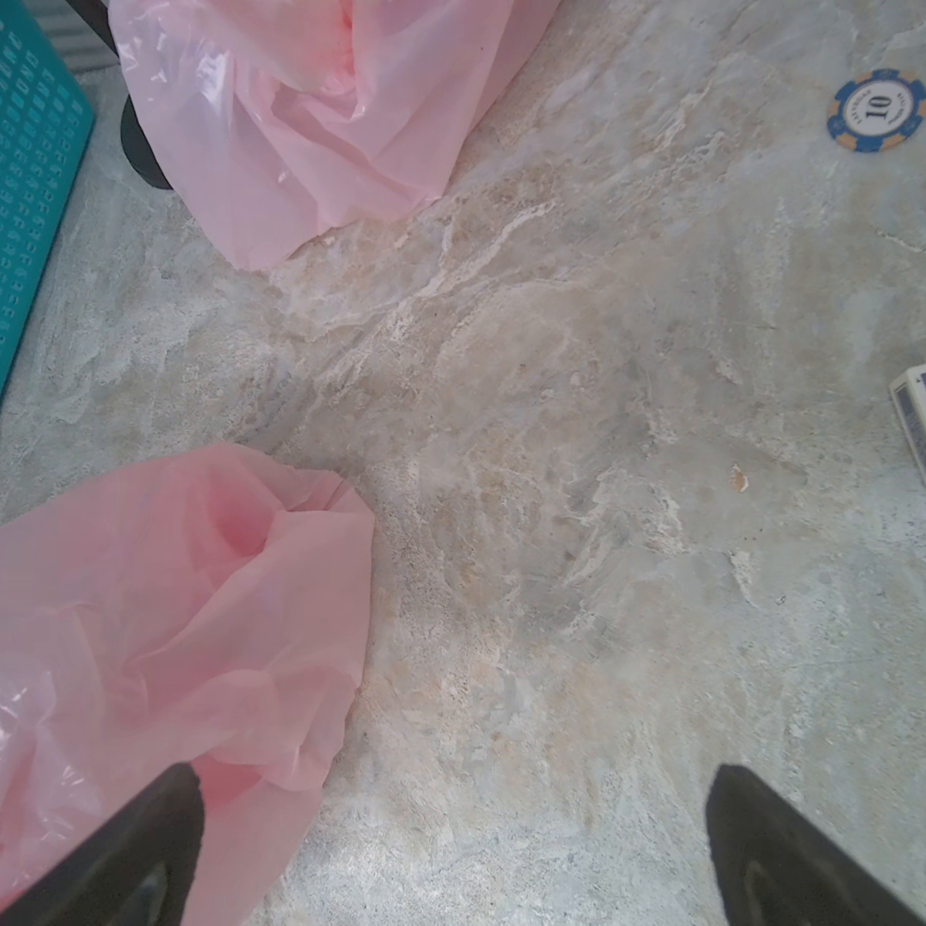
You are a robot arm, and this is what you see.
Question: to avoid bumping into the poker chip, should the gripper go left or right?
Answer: Left.

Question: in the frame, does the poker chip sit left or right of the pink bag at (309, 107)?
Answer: Right.

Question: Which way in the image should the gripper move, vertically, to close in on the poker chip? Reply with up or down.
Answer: Up.

